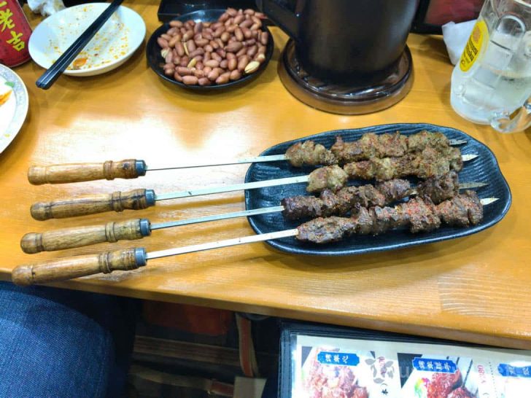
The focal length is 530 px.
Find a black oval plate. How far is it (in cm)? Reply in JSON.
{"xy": [370, 241], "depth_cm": 47.6}
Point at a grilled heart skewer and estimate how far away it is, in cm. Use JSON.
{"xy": [307, 231], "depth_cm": 45.9}
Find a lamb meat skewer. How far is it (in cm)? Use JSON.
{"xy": [287, 209], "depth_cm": 47.3}
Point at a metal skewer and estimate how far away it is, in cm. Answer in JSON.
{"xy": [128, 259], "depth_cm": 42.7}
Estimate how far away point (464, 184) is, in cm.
50.4
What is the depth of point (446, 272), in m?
0.47
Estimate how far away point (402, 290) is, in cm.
46.0
